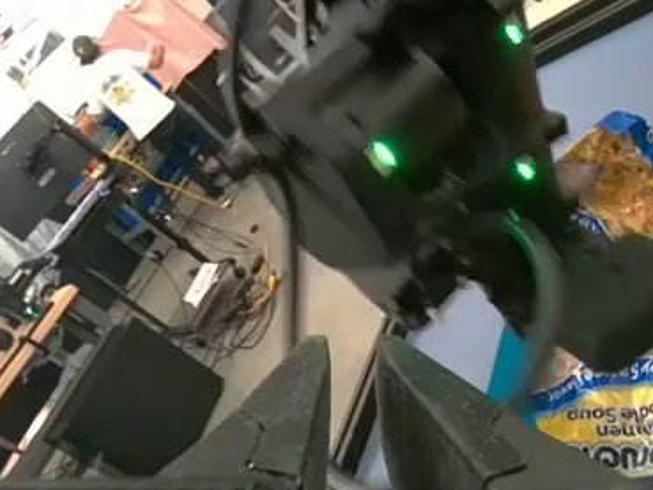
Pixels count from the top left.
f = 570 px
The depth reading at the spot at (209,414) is 265 cm.
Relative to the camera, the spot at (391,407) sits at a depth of 9 cm.
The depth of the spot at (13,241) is 293 cm.
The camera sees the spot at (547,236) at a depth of 27 cm.
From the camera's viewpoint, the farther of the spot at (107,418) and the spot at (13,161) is the spot at (13,161).
